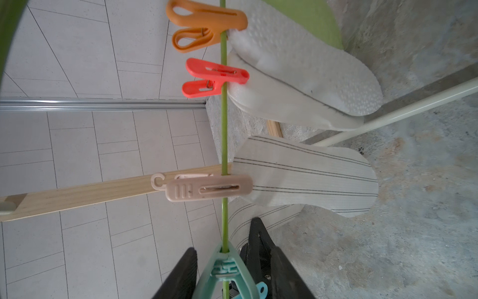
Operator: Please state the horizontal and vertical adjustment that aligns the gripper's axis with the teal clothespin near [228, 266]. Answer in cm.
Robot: Left: 0.2 cm and down: 1.0 cm.
